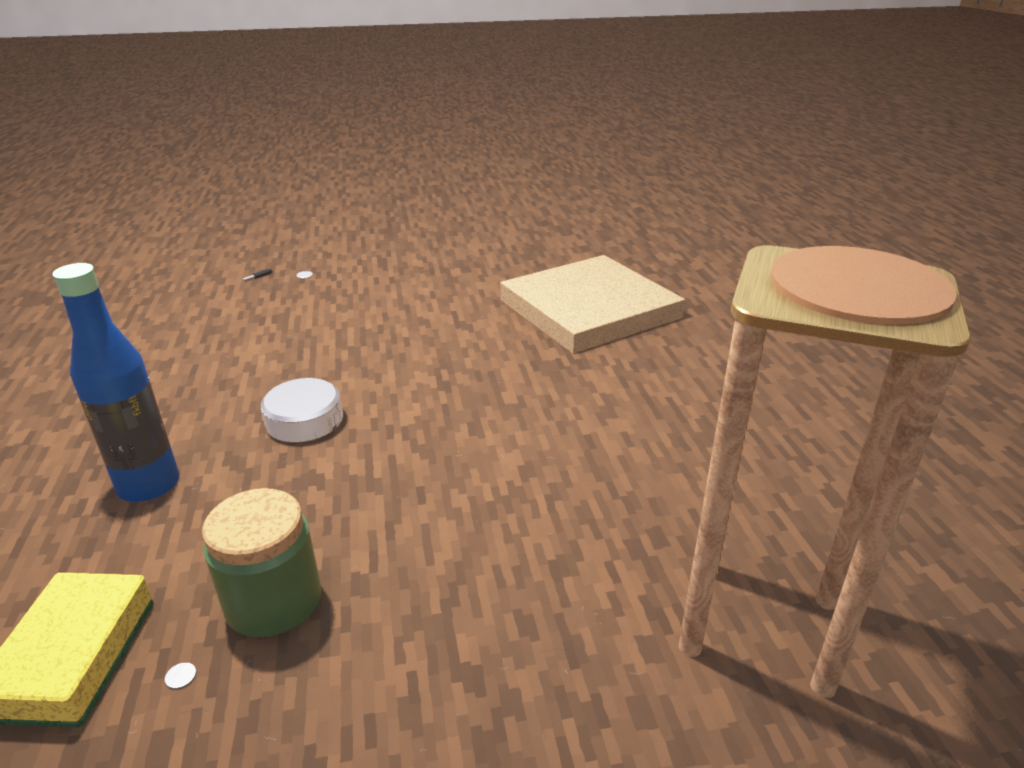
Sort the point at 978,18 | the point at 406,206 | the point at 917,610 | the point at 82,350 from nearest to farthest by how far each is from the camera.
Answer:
the point at 917,610 → the point at 82,350 → the point at 406,206 → the point at 978,18

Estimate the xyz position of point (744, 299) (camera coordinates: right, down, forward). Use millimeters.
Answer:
(133, -48, 422)

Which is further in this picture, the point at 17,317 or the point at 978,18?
the point at 978,18

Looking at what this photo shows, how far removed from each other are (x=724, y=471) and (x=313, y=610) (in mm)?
348

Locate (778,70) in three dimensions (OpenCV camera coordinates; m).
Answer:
(0.948, -1.115, 2.626)

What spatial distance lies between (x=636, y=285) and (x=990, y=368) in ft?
1.495

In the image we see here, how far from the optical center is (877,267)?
1.469ft

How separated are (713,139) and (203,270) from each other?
126.9 cm

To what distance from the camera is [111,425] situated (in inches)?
26.44

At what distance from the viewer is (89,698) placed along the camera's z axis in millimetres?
528

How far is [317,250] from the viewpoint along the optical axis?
125.6 centimetres

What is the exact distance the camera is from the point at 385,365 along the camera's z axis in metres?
0.935

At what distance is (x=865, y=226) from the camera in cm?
133.0

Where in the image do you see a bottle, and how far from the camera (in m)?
(115,392), 0.657 m

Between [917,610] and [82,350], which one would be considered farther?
[82,350]

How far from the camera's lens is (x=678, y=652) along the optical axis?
56.9cm

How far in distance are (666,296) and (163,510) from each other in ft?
2.230

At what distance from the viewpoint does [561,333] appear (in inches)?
37.97

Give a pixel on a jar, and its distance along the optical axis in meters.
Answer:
(261, 562), 0.544 meters
